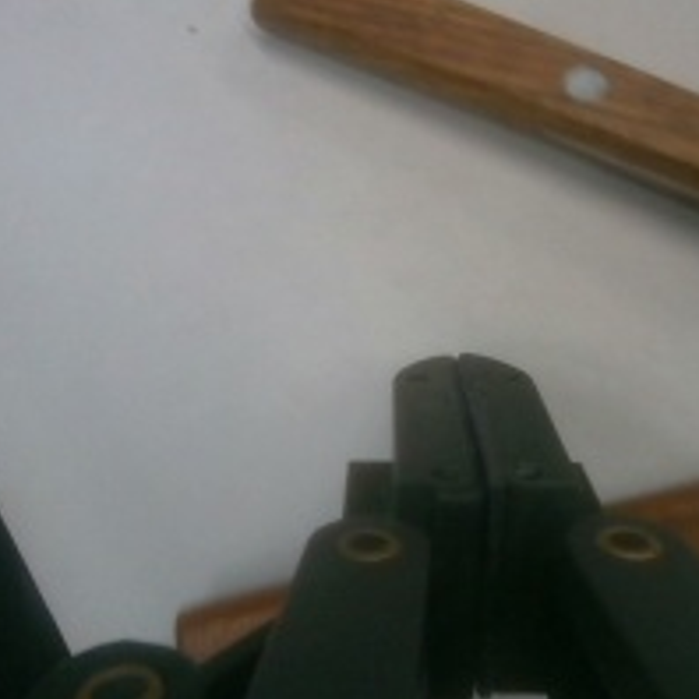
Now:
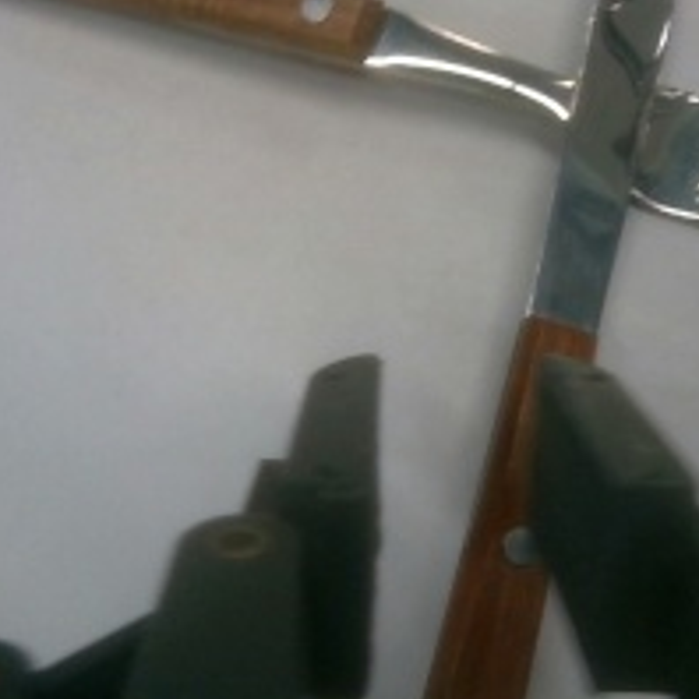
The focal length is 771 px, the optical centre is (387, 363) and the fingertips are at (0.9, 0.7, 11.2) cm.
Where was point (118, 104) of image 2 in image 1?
[457, 221]
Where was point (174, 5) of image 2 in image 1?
[563, 119]
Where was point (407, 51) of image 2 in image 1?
out of view
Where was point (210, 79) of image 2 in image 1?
[577, 208]
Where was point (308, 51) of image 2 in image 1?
out of view
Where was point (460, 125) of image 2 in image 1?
out of view
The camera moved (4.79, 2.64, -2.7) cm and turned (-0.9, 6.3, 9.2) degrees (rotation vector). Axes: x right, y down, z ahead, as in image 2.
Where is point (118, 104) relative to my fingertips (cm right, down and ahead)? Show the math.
Match in image 1: (457, 221)
Lens distortion: small
Without the rotation = (457, 221) rotated by (0.9, -6.3, -9.2) degrees = (348, 206)
Shift in x = 348 - 118 = 230 px
Pixels from centre = 348 - 387 = -39 px
Depth = (focal length · move right - pixels from centre · move ahead) / shift = (771 · 4.79 - (-39) · (-2.7)) / 230 = (3693.09 - 105.3) / 230 = 3587.79 / 230 = 15.6 cm
Right of the camera = (x - centre x) · depth / focal length = (118 - 387) · 15.6 / 771 = -5.4 cm
Down from the camera = (y - centre y) · depth / focal length = (104 - 363) · 15.6 / 771 = -5.2 cm
Offset = (right, down, depth) - fingertips = (-5.4, -5.2, 15.6) - (0.9, 0.7, 11.2) = (-6.3, -5.9, 4.4) cm
Between the fingers? no
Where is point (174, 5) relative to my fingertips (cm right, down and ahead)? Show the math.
Match in image 1: (563, 119)
Lens distortion: small
Without the rotation = (563, 119) rotated by (0.9, -6.3, -9.2) degrees = (435, 92)
Shift in x = 435 - 174 = 261 px
Pixels from centre = 435 - 387 = 48 px
Depth = (focal length · move right - pixels from centre · move ahead) / shift = (771 · 4.79 - 48 · (-2.7)) / 261 = (3693.09 - (-129.6)) / 261 = 3822.69 / 261 = 14.6 cm
Right of the camera = (x - centre x) · depth / focal length = (174 - 387) · 14.6 / 771 = -4.0 cm
Down from the camera = (y - centre y) · depth / focal length = (5 - 363) · 14.6 / 771 = -6.8 cm
Offset = (right, down, depth) - fingertips = (-4.0, -6.8, 14.6) - (0.9, 0.7, 11.2) = (-4.9, -7.5, 3.4) cm
Between the fingers? no
